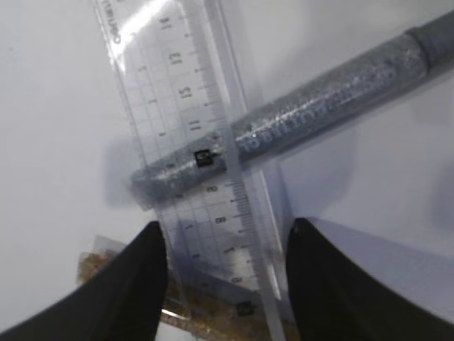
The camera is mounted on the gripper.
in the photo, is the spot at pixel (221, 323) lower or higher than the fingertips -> Lower
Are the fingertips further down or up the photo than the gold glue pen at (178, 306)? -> Up
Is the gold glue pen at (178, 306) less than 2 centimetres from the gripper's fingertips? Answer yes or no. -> No
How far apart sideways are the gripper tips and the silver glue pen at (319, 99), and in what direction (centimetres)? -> 3 centimetres right
